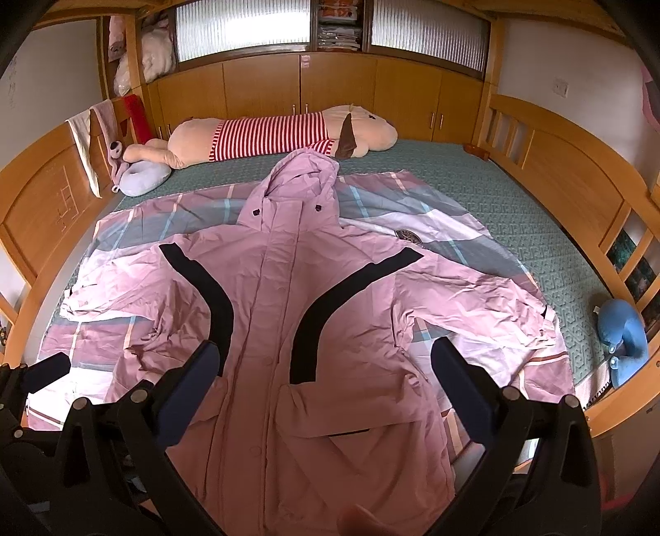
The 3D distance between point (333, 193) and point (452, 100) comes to 47.1 inches.
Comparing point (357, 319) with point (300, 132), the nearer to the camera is point (357, 319).
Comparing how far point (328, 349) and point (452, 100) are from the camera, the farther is point (452, 100).
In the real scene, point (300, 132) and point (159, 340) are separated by 40.5 inches, point to point.
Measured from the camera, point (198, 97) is 40.2 inches away.
